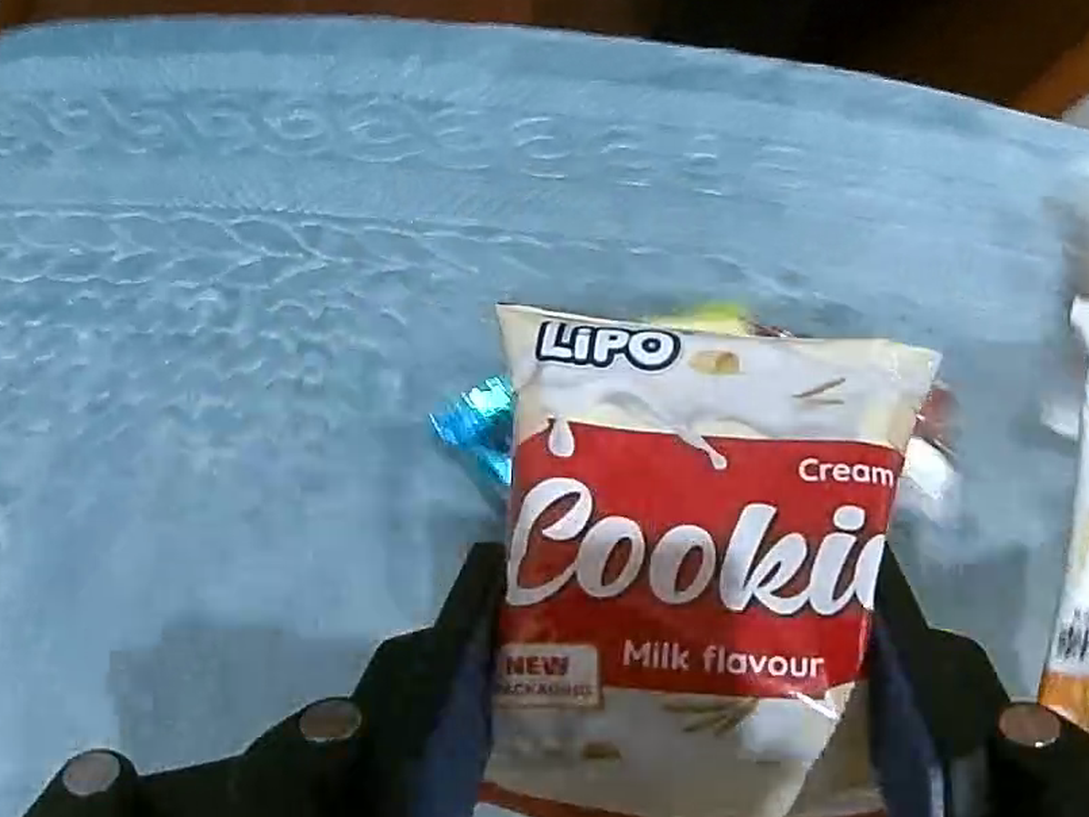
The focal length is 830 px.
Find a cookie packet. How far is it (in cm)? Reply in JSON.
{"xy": [706, 486], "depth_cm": 10.3}
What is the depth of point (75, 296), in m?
0.217
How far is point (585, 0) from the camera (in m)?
1.110
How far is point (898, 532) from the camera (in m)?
0.271
